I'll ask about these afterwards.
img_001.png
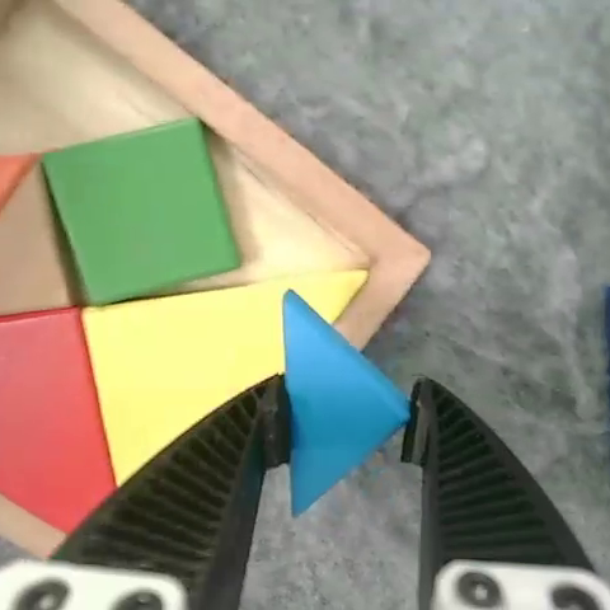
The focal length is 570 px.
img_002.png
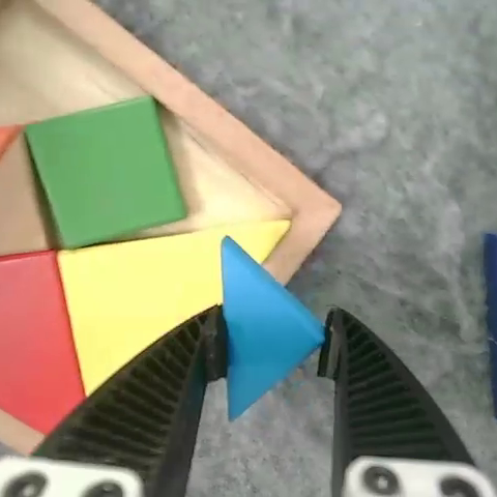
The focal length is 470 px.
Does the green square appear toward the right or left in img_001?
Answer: left
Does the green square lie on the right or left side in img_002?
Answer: left
